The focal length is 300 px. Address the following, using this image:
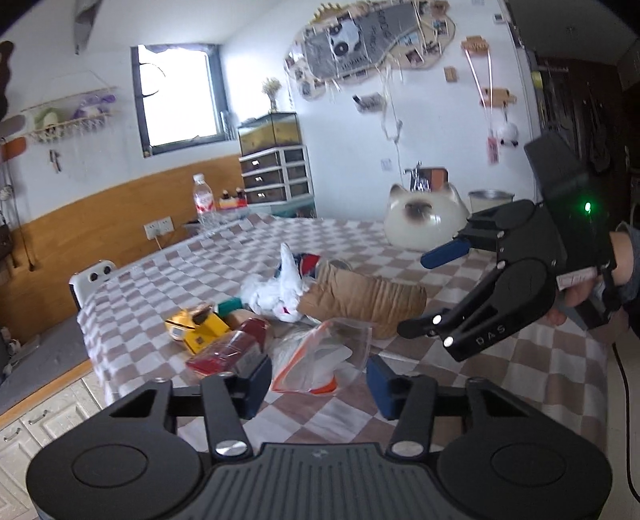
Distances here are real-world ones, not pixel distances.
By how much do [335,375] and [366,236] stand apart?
0.440m

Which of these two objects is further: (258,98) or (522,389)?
(258,98)

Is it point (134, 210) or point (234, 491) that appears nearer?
point (234, 491)

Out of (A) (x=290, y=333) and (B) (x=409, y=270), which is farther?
(B) (x=409, y=270)

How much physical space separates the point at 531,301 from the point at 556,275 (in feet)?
0.080

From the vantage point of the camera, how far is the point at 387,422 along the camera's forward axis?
19.5cm

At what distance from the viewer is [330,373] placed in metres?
0.241

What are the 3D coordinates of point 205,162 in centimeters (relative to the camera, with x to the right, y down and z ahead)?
(-70.2, -79.5, 160.5)

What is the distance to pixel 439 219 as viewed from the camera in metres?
0.474

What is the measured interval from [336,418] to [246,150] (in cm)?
158.2

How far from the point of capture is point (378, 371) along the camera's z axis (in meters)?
0.117

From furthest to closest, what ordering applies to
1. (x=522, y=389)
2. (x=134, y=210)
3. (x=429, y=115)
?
(x=134, y=210), (x=429, y=115), (x=522, y=389)

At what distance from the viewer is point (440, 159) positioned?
1.050 m

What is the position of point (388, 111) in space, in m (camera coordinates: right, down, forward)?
(0.293, -0.776, 1.087)

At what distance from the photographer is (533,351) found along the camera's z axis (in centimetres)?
22.3

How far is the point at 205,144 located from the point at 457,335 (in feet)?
6.178

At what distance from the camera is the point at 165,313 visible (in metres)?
0.442

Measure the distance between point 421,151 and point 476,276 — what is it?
0.922 meters

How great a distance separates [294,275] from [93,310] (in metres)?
0.529

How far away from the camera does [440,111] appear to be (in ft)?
3.115

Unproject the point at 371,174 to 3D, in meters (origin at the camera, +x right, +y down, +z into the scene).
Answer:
(0.237, -0.545, 1.294)

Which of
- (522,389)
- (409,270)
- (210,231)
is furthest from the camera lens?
(210,231)

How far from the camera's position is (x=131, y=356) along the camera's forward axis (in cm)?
33.4
